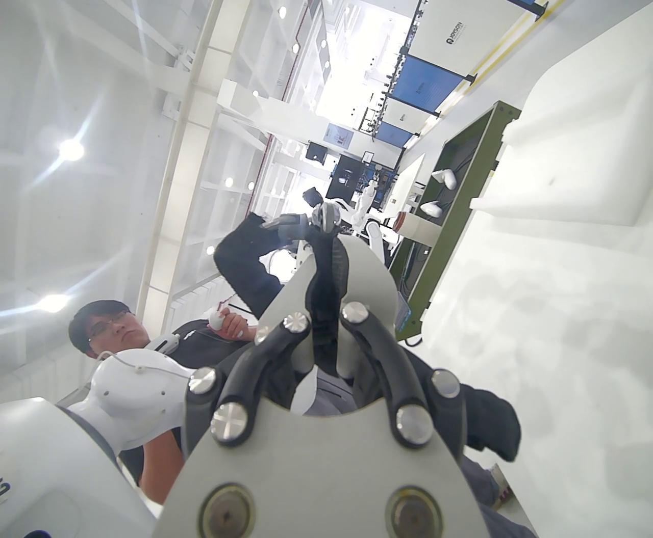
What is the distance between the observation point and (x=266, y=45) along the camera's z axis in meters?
4.86

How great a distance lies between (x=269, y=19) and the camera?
15.010 ft

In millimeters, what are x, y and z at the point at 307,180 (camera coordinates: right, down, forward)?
(-470, -2116, 6554)

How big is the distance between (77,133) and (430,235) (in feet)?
14.50

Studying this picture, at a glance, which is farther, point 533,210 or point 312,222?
point 533,210

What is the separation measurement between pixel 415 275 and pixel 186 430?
0.87 metres

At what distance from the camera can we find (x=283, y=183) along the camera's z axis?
660.9 cm

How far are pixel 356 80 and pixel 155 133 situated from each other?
4.88m

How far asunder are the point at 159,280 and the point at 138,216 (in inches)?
46.87

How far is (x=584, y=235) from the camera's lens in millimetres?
264

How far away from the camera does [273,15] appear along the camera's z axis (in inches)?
184.51

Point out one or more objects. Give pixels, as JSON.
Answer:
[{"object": "black sleeve", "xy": [244, 259]}]

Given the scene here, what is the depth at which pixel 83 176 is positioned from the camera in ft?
10.29

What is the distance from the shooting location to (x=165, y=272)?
4395 millimetres

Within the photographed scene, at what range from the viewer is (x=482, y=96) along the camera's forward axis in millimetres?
2795

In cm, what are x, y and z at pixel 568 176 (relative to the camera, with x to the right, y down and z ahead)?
(31.5, -10.8, 29.7)

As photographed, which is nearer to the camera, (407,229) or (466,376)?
(466,376)

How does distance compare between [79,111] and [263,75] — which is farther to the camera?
[263,75]
